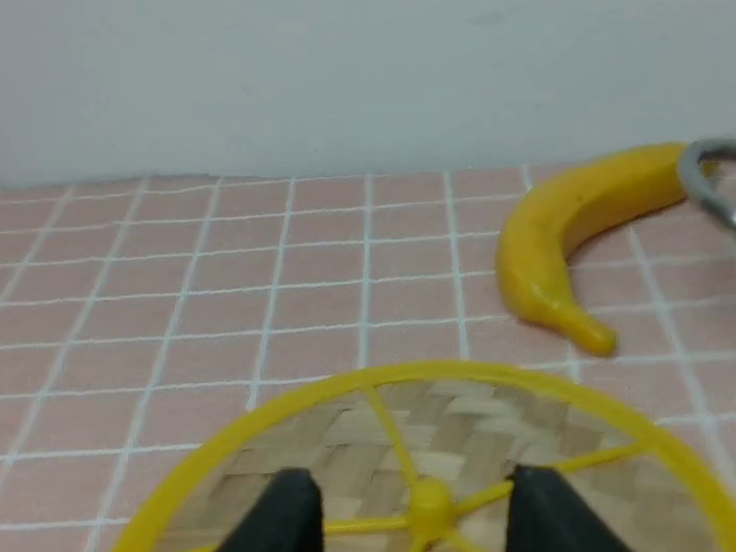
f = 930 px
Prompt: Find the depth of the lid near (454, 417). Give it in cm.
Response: 33.2 centimeters.

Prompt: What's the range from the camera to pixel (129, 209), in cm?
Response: 56.8 centimeters.

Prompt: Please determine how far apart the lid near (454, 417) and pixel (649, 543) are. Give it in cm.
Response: 8.1 centimeters.

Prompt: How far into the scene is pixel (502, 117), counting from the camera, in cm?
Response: 57.0 centimeters.

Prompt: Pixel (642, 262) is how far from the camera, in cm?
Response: 46.1 centimeters.

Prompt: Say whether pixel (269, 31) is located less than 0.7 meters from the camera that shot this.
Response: Yep.

